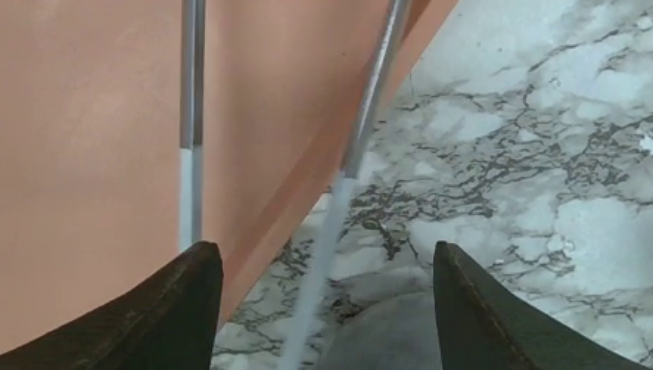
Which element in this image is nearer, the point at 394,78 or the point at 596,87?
the point at 394,78

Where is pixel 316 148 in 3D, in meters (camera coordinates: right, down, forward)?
(-0.003, -0.013, 0.224)

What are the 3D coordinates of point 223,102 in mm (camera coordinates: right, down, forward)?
(-36, -29, 228)

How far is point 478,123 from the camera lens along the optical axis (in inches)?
9.55

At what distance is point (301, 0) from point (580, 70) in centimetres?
10.8

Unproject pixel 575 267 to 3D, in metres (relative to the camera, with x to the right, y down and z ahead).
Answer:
(0.102, 0.034, 0.256)

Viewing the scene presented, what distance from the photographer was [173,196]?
0.236 m

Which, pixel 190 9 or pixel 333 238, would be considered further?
pixel 333 238

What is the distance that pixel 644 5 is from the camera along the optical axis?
0.230m

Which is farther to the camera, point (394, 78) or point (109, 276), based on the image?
point (109, 276)

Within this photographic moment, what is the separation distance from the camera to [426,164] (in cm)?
24.7

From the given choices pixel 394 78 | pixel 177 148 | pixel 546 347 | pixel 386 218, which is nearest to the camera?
pixel 546 347

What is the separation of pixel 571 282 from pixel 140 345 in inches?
8.22

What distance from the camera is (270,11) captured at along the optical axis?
22.0 centimetres

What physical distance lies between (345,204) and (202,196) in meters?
0.055

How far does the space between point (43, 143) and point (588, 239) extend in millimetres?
211

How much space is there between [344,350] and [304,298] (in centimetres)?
4.7

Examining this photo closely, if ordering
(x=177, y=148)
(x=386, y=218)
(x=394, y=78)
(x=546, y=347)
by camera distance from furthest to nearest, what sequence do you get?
(x=386, y=218), (x=177, y=148), (x=394, y=78), (x=546, y=347)

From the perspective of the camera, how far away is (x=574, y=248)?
9.98 inches

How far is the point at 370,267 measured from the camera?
0.257m

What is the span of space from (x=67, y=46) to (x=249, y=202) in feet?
0.273

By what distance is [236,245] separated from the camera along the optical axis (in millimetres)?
238

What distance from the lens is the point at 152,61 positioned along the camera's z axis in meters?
0.225
